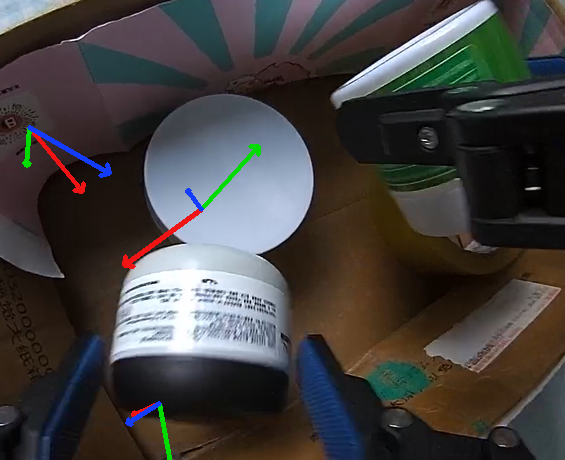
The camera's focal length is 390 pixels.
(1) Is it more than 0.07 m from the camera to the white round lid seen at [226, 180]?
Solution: yes
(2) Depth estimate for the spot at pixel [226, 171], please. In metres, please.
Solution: 0.150 m
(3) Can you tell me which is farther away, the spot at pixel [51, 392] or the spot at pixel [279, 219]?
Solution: the spot at pixel [279, 219]
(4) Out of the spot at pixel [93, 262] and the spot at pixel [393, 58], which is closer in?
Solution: the spot at pixel [393, 58]
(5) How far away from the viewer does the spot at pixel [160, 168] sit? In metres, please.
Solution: 0.144 m
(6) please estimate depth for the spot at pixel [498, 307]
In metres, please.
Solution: 0.160 m
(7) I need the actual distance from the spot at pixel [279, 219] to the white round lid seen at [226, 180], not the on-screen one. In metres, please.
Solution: 0.025 m
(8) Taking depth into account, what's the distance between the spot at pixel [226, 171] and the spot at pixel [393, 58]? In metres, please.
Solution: 0.079 m
